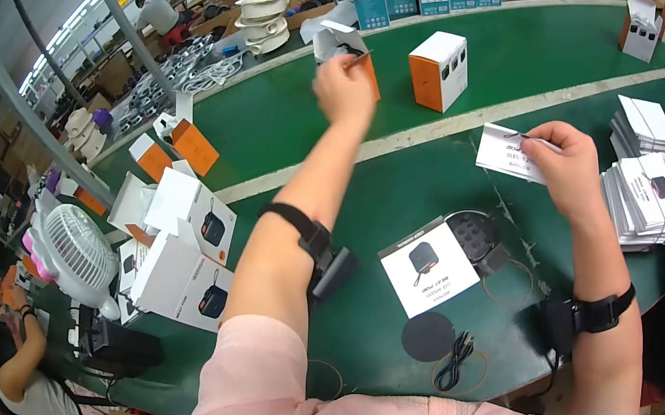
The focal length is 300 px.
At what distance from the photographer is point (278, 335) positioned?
0.718 ft

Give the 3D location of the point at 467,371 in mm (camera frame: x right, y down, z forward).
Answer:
(149, 199, 281)

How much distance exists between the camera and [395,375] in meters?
0.31

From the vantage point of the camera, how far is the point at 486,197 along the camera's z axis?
1.242ft

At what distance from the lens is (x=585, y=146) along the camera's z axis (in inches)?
7.90

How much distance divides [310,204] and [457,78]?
365 mm

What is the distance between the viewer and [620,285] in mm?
181

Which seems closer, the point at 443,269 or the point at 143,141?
the point at 443,269

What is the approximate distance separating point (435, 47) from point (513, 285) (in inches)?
15.32

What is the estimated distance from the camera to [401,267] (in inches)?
14.66

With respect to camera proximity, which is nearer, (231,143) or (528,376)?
(528,376)

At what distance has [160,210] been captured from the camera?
1.209ft

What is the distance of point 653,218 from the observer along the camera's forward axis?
0.19 metres

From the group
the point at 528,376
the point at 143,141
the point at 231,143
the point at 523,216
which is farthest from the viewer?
the point at 231,143

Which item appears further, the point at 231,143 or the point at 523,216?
the point at 231,143

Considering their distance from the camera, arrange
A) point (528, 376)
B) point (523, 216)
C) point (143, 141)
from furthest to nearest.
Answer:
point (143, 141)
point (523, 216)
point (528, 376)

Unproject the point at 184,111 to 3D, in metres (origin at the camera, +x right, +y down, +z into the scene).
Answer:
(-0.318, -0.190, 0.543)

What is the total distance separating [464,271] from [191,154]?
0.55 m

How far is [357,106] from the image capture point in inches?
13.58

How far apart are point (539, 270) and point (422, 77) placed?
0.36 meters

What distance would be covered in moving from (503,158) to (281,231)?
0.793 ft

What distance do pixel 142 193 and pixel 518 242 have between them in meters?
0.56

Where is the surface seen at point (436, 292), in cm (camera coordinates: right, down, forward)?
(12.7, 10.9, 34.1)
